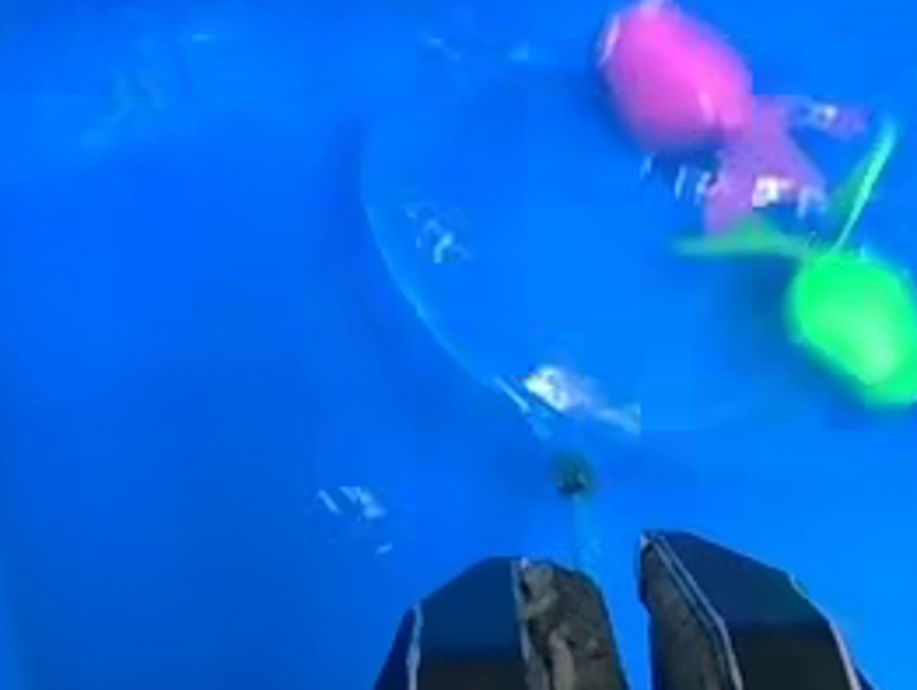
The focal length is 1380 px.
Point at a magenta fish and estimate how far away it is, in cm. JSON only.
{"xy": [680, 85], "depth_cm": 19.4}
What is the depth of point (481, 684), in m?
0.073
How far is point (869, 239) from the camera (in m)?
0.196
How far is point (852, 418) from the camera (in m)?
0.183
